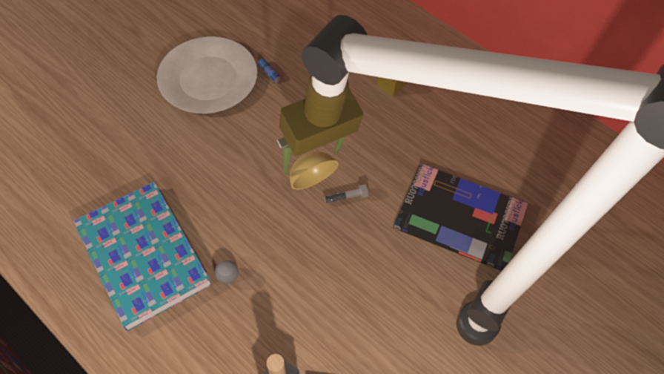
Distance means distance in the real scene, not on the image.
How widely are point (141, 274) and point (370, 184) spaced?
18.73 inches

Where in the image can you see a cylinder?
(276, 364)

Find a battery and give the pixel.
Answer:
[269, 70]

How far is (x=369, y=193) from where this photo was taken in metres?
1.267

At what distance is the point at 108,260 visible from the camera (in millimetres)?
1154

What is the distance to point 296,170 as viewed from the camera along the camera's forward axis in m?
1.011

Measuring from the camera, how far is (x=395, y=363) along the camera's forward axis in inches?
43.04

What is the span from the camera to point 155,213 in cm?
120.5

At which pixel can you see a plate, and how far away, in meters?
(207,75), 1.409 meters

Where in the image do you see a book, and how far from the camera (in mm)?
(141, 255), 1159 mm

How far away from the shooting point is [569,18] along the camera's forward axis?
4.118ft

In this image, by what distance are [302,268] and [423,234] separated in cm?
24.1

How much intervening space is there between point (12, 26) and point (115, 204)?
1.944 feet

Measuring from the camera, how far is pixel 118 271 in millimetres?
1142

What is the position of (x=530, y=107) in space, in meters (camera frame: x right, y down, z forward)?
(0.442, -0.177, 1.388)

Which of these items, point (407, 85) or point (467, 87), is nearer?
point (467, 87)

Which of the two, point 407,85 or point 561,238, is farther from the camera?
point 407,85

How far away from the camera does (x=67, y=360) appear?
1.929 meters

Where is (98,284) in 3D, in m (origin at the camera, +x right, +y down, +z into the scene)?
(-0.431, 0.180, 1.155)

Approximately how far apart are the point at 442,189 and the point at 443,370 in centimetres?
35.9

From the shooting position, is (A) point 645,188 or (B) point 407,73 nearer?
(B) point 407,73
